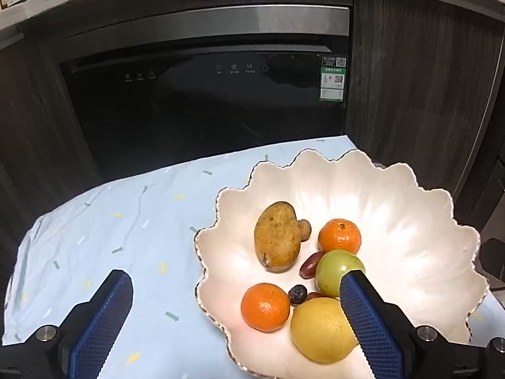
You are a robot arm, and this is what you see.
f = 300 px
The distance from the camera to the small dark blue berry @ (297,293) is 26 cm.
Looking at the speckled yellow-brown mango @ (277,236) and the large yellow lemon-like fruit @ (319,331), what sits nearer the lens is the large yellow lemon-like fruit.
The breadth of the speckled yellow-brown mango @ (277,236) is about 5 cm.
Comparing the round green apple-like fruit @ (333,269) with the pale blue patterned cloth @ (125,232), the object at greater depth is the pale blue patterned cloth.
Based on the photo, the length of the speckled yellow-brown mango @ (277,236) is estimated at 8 cm.
